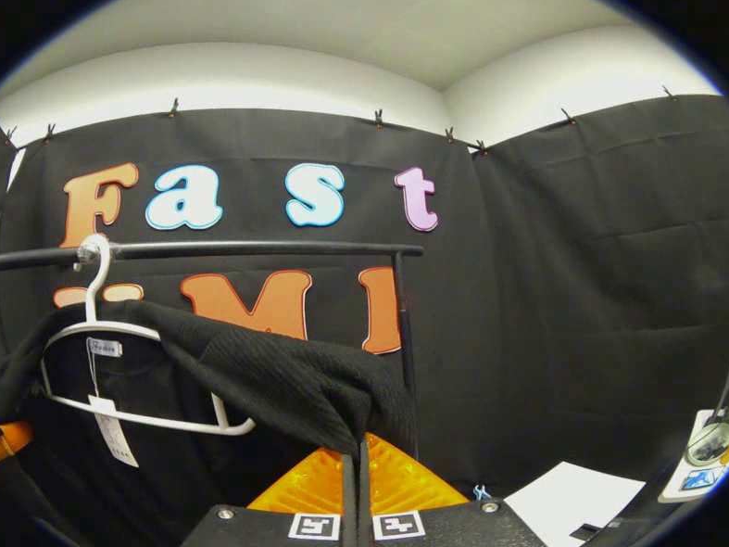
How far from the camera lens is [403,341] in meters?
0.461

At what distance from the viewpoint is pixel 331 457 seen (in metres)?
0.102

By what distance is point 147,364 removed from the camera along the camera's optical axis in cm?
19.0

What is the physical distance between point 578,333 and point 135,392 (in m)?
1.290

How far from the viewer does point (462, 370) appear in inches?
42.80

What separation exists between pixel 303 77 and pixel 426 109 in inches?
42.06

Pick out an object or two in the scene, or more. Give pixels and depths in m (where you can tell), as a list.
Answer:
- white hanger (113, 326)
- rail (235, 249): 0.299 m

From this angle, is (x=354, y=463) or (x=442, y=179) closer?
(x=354, y=463)

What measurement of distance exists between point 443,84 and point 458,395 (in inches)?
116.51

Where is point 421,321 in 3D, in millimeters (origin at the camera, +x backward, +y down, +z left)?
(-1038, 192, -208)

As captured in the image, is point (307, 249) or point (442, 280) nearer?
point (307, 249)

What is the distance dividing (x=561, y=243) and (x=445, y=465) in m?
1.189

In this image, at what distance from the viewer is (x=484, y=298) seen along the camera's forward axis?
3.908ft

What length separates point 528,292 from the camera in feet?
3.713

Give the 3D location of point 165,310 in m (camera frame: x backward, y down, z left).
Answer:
(-0.188, 0.029, 0.152)

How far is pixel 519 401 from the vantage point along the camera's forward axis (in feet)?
3.503

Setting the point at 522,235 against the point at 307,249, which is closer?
the point at 307,249

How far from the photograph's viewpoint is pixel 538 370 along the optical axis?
40.64 inches
